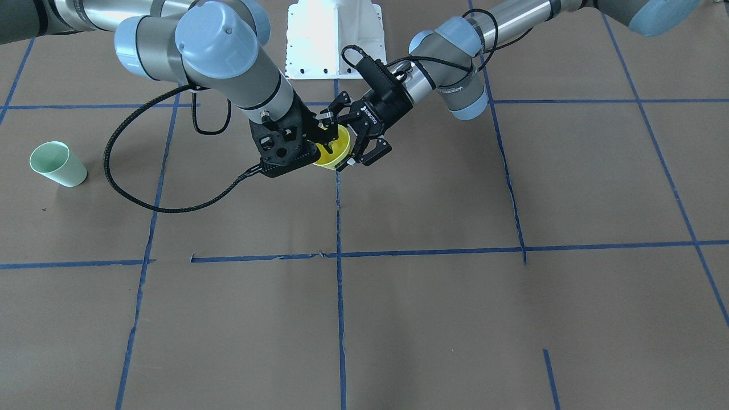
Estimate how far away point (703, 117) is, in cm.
102.8
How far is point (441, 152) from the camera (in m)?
0.95
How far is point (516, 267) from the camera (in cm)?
84.2
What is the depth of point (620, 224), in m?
0.89
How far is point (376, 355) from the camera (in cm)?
75.6
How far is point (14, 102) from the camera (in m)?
0.95
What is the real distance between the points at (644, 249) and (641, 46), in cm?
63.1
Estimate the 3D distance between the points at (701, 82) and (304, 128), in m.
1.15
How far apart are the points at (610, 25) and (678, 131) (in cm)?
37.4
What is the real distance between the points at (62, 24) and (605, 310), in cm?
115.2
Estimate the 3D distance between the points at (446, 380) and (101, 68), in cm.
111.1
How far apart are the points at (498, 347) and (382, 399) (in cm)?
24.8
